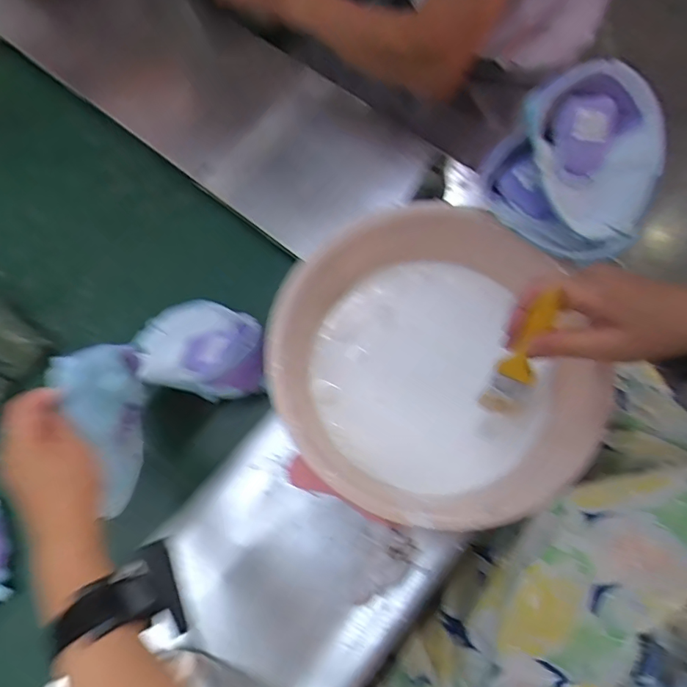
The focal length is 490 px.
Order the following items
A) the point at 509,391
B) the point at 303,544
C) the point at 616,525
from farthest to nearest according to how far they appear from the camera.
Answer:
1. the point at 303,544
2. the point at 509,391
3. the point at 616,525

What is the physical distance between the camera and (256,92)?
869 millimetres

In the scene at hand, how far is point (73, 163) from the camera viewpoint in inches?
28.63

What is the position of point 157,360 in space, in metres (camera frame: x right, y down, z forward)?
(-0.236, 0.021, 0.617)

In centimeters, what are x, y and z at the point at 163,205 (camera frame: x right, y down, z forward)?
(-26.4, -20.1, 71.2)

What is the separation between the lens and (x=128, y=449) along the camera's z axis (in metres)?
0.50

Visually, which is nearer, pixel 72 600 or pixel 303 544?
pixel 72 600

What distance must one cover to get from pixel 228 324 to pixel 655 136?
0.50 meters

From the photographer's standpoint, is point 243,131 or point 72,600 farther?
point 243,131

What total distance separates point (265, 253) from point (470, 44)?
0.42 m

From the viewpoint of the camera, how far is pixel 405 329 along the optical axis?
0.55m

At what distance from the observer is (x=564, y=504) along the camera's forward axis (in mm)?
366

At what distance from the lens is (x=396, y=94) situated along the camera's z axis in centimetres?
67.1

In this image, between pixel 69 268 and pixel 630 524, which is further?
pixel 69 268

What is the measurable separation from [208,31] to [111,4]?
1.016 ft

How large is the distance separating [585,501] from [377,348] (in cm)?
26.0

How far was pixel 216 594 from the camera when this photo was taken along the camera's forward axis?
513mm

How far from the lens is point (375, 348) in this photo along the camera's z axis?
0.54 m

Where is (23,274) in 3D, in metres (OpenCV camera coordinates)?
(-0.454, -0.097, 0.690)

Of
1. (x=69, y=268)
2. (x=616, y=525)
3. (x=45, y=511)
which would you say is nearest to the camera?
(x=616, y=525)

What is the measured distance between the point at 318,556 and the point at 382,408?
0.17m

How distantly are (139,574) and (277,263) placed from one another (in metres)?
0.44

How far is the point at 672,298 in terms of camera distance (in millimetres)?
334
